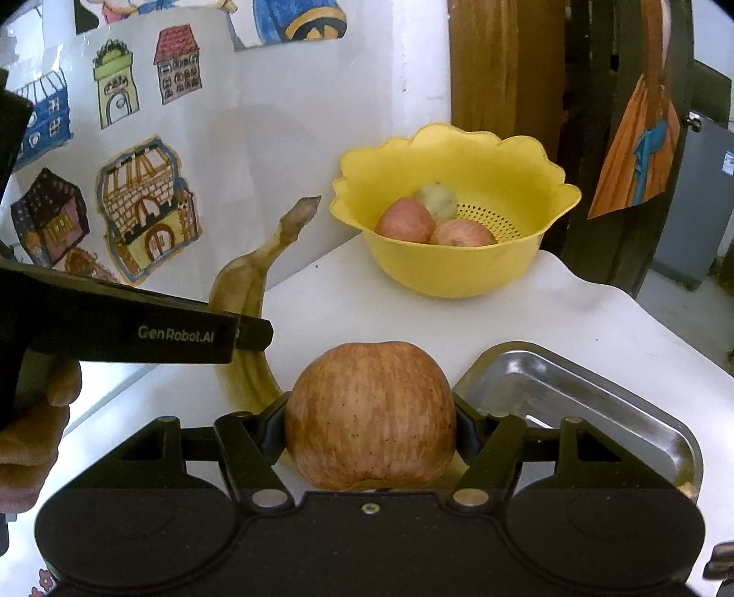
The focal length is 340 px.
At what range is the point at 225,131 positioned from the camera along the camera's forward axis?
0.239 meters

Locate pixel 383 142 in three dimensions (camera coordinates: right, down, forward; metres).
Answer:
(0.016, -0.208, 0.377)

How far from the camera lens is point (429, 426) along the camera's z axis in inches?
3.80

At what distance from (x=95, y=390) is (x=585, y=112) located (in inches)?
29.84

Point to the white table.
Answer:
(596, 312)

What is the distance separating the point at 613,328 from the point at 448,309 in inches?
6.47

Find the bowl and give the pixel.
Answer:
(458, 275)

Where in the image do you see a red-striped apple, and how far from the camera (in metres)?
(369, 413), 0.095 metres

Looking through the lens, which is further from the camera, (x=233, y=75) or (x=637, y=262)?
(x=637, y=262)

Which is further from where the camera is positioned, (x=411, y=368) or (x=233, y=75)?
(x=233, y=75)

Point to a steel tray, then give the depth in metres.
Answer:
(592, 391), 0.213 metres

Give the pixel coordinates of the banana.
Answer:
[250,285]

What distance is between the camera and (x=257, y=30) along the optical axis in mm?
203

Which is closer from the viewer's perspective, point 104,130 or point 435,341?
point 104,130

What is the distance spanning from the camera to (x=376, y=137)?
367 mm

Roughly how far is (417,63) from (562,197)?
0.783 ft

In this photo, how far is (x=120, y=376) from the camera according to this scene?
0.253 meters

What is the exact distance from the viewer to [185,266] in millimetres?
266

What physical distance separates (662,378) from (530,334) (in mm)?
140

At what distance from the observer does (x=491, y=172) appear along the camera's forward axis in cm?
33.6

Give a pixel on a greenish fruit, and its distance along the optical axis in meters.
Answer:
[437, 199], 0.345 meters

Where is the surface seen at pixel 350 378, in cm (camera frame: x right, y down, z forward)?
(-0.6, 1.9, 10.2)

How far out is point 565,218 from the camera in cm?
54.7
